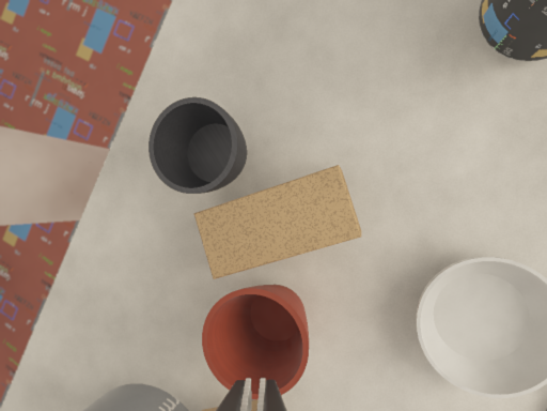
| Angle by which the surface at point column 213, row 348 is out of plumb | 9° |
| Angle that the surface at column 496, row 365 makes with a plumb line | 50° |
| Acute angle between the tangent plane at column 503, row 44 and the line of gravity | 0° |
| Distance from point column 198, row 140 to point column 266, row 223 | 8 centimetres |
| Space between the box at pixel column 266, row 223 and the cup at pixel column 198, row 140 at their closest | 1 centimetre |
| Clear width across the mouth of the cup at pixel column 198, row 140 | 5 centimetres |
